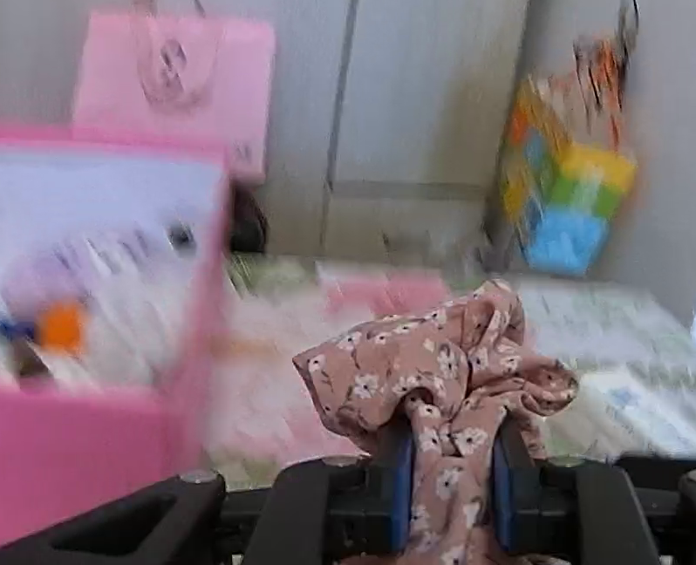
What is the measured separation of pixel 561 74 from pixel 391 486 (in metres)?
1.115

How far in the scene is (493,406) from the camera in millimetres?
142

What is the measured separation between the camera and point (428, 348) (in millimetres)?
153

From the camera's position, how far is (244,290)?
0.496m

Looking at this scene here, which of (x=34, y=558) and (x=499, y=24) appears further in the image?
(x=499, y=24)

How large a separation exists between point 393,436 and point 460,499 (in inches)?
0.75

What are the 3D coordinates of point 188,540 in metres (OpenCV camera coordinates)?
(-0.022, 0.034, 0.081)

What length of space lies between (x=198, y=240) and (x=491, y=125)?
95.0 centimetres

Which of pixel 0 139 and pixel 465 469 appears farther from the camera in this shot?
pixel 0 139

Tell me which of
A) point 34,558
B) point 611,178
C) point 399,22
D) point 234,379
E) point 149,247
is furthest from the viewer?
point 399,22

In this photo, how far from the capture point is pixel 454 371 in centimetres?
14.8

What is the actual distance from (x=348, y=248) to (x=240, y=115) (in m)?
0.415

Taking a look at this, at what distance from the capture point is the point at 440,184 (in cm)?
131.3

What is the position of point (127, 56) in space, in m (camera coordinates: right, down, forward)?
(-0.361, -0.356, 0.960)

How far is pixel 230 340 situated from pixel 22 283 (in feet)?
0.473

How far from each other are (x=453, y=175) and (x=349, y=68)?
318 millimetres

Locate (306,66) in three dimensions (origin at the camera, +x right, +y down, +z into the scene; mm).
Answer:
(-82, -387, 1132)

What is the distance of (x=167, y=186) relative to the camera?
446mm

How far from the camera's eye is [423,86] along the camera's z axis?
3.961ft

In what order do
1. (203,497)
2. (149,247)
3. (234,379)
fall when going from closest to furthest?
(203,497) → (234,379) → (149,247)

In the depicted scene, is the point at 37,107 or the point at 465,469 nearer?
the point at 465,469

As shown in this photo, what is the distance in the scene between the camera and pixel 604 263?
0.940 metres

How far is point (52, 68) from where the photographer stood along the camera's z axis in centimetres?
101.1
